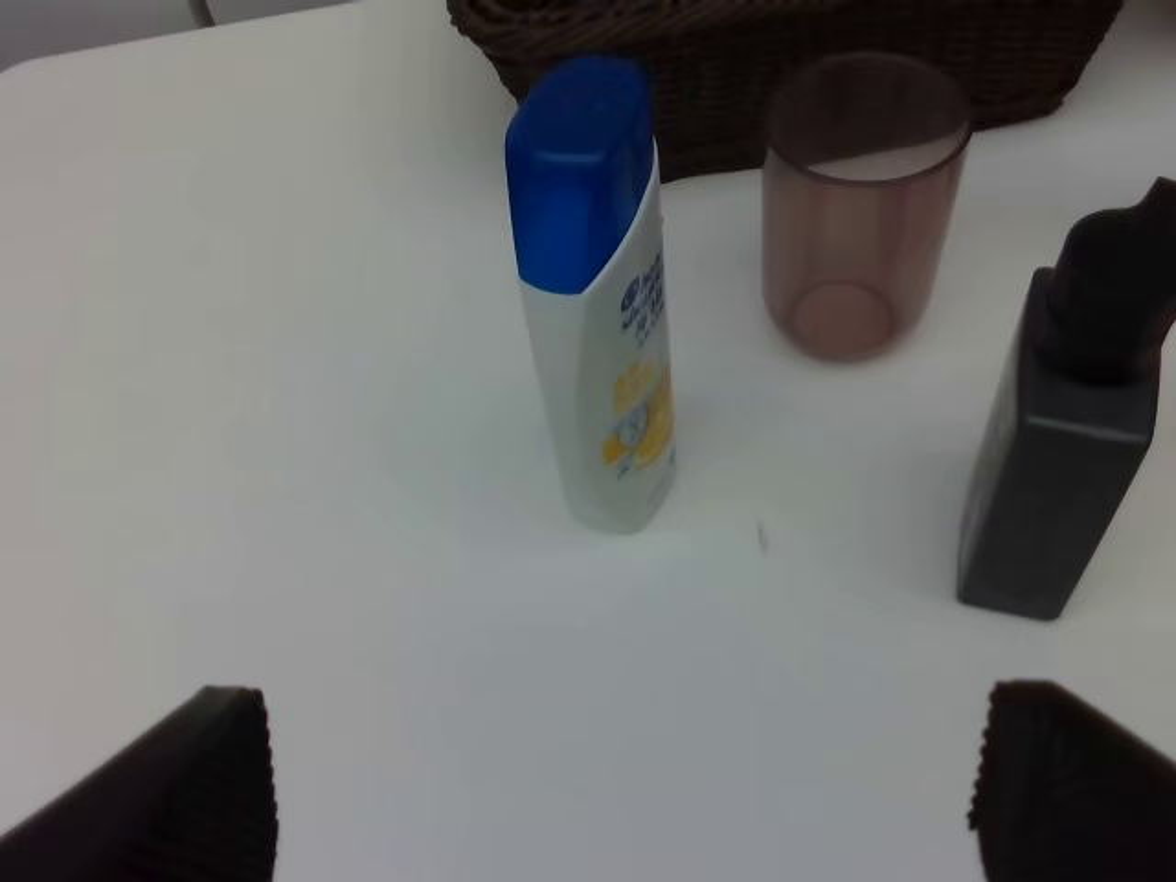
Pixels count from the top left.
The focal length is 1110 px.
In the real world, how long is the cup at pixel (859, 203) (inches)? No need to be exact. 5
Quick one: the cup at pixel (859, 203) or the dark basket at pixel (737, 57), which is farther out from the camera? dark basket
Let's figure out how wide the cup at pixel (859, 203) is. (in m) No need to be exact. 0.07
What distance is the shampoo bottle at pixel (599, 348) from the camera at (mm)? 336
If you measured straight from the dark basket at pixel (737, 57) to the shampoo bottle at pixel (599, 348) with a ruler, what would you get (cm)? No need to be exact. 19
